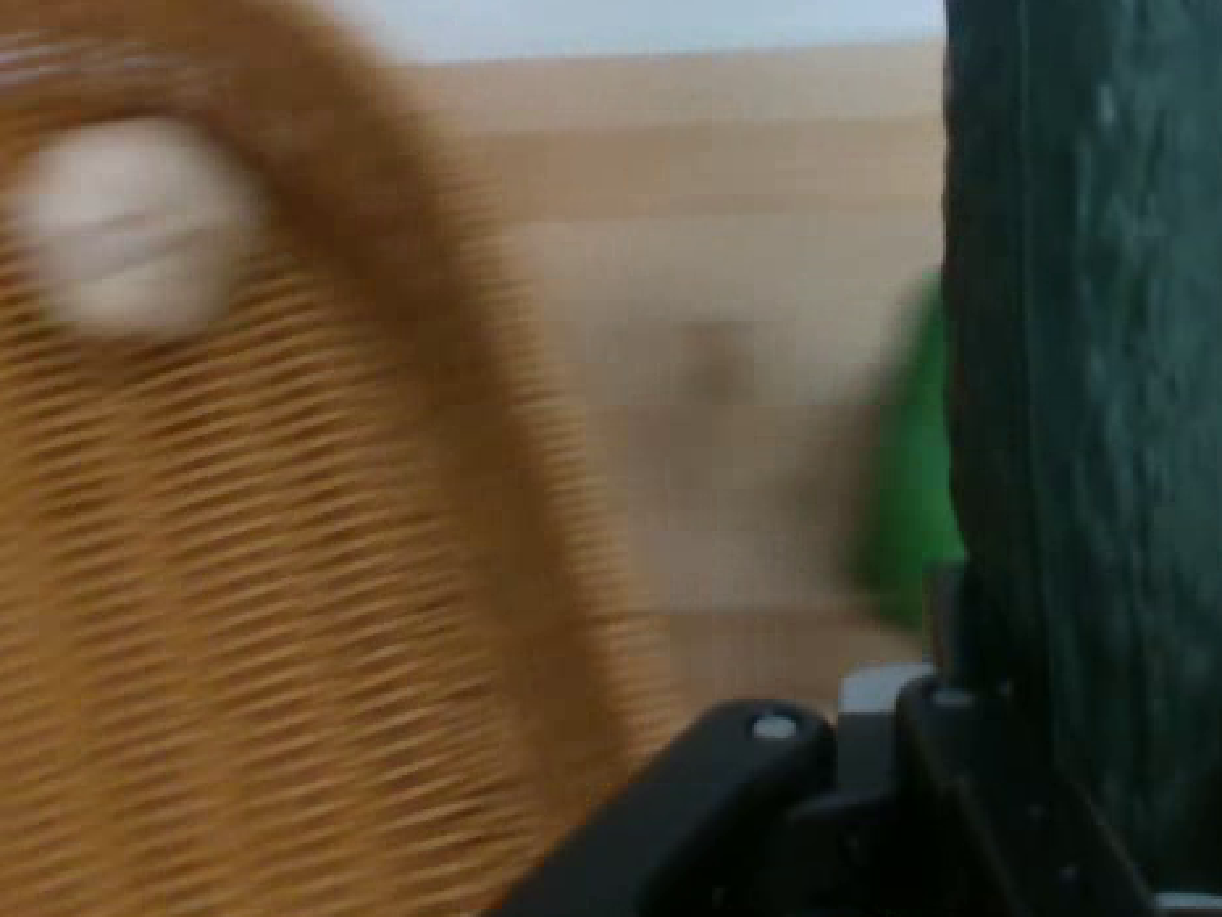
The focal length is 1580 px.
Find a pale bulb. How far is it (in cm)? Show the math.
Pixel: (130, 229)
Opposite edges: (14, 229), (264, 229)
Size in pixels = 264 − 14 = 250 px
True size ≈ 5.2 cm
Depth = focal length × true size ÷ size in pixels = 1580 × 5.2 ÷ 250 = 32.9 cm
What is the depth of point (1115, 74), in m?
0.138
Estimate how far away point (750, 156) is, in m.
0.381
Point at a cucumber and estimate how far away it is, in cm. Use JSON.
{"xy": [1102, 285], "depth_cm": 14.0}
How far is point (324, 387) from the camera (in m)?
0.345
